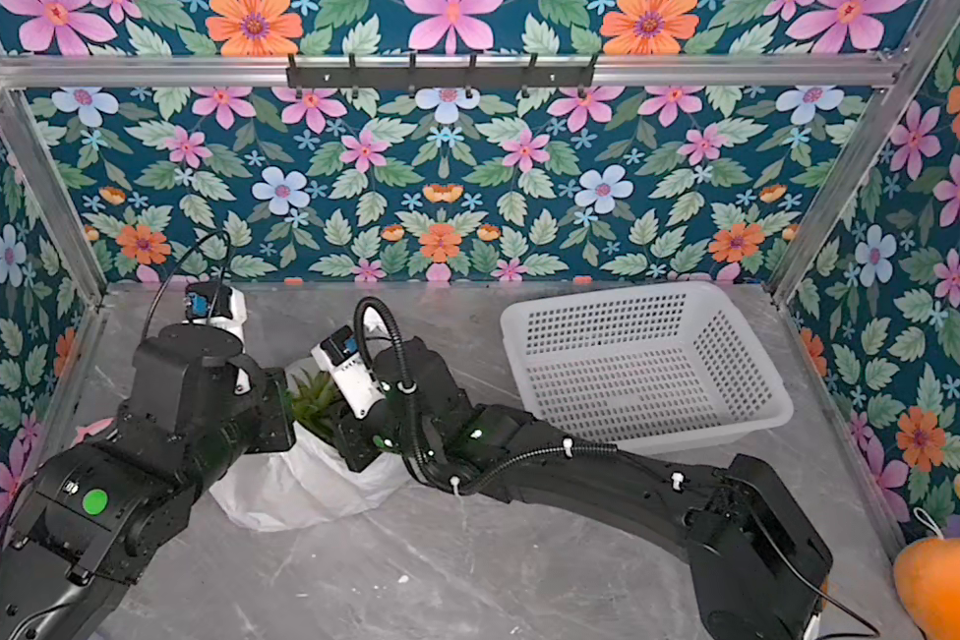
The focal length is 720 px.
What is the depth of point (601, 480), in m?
0.570
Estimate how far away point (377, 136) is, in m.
1.049
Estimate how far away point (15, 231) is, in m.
1.046
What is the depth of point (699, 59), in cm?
95.6
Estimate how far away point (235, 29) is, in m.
0.919
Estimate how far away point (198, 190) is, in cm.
111.6
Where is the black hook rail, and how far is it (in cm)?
(534, 75), 93.1 cm
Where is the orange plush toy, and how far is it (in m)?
(955, 594), 0.822 m
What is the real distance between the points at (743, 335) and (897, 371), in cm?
20.8
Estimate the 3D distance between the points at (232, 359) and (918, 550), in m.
0.845
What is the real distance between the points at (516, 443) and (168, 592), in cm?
52.8
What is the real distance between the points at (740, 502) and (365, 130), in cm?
72.7
